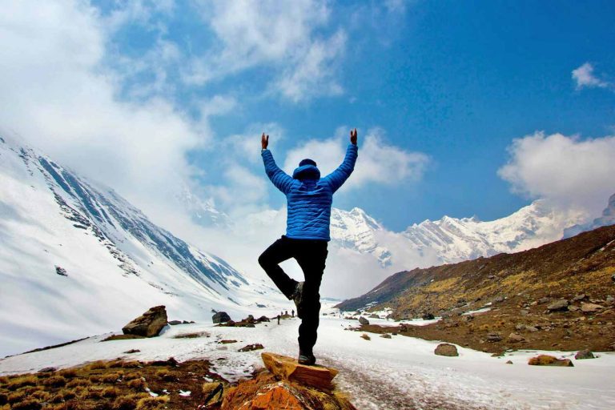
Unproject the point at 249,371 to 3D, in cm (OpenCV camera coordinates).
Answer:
(-172, 492, 949)

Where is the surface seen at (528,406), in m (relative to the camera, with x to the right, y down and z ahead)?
(3.51, 3.19, 5.08)

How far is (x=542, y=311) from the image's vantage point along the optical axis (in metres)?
24.5

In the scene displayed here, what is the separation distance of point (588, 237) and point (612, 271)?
64.2ft

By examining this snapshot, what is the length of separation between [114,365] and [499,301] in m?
37.8

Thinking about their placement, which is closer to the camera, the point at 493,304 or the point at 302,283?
the point at 302,283

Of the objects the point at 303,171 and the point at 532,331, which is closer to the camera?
the point at 303,171

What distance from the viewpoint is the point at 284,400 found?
3.75 m

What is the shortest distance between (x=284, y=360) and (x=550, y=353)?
52.7 feet

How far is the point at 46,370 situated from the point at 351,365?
12.7m

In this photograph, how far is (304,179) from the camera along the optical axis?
19.5 ft

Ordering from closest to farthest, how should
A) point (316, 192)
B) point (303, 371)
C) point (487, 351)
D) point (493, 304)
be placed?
1. point (303, 371)
2. point (316, 192)
3. point (487, 351)
4. point (493, 304)

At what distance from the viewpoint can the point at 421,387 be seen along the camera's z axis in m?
6.53

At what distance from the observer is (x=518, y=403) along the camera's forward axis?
208 inches

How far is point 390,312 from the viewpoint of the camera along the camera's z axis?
69000 millimetres

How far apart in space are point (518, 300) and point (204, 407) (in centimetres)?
3577

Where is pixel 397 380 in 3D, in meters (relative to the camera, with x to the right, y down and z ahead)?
(1.99, 3.89, 7.09)

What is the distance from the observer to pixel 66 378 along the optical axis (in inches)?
349

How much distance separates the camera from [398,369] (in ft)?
28.2

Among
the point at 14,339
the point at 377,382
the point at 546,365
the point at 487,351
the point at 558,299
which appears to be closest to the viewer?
the point at 377,382

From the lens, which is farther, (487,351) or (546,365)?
(487,351)

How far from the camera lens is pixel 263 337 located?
65.8 feet

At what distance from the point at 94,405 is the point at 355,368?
19.4 feet
